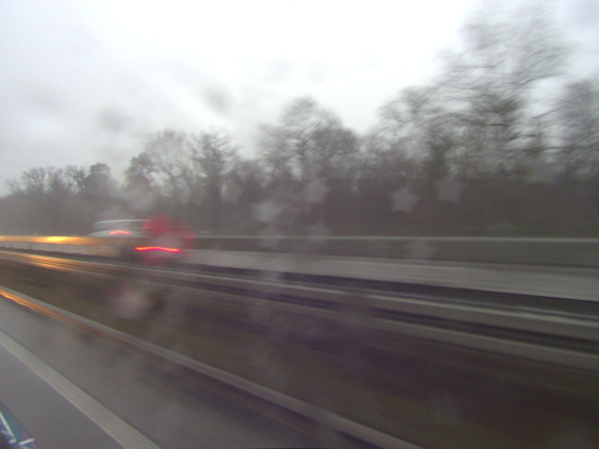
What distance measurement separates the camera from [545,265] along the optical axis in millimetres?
2772

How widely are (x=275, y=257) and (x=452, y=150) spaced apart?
89.2 ft

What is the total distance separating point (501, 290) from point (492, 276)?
477 mm

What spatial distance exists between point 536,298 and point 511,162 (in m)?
30.1

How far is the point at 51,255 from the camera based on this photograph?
1063cm

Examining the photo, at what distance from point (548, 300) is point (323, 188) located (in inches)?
1423

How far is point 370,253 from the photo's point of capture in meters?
3.65

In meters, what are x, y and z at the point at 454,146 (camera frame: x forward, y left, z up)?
(27.94, -11.52, 5.60)

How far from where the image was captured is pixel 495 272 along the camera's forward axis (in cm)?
308

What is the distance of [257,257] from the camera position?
15.1ft

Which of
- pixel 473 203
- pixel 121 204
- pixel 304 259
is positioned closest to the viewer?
pixel 304 259

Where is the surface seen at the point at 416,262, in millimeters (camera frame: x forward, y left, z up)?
(3332, -1039, -332)

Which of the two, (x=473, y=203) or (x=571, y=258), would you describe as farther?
(x=473, y=203)

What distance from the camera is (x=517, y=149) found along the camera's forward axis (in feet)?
88.5

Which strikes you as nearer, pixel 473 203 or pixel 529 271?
pixel 529 271

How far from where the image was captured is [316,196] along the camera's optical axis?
38.9 meters

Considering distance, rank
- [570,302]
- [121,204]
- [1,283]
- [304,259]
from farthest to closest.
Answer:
[121,204] > [1,283] > [304,259] > [570,302]

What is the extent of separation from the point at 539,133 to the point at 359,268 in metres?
24.2

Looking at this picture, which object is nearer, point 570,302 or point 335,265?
point 570,302

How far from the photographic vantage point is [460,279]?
139 inches

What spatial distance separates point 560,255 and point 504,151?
99.1 ft

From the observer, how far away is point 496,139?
2483cm

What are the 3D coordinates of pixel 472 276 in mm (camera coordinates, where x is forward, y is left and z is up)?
(3219, -1475, -431)
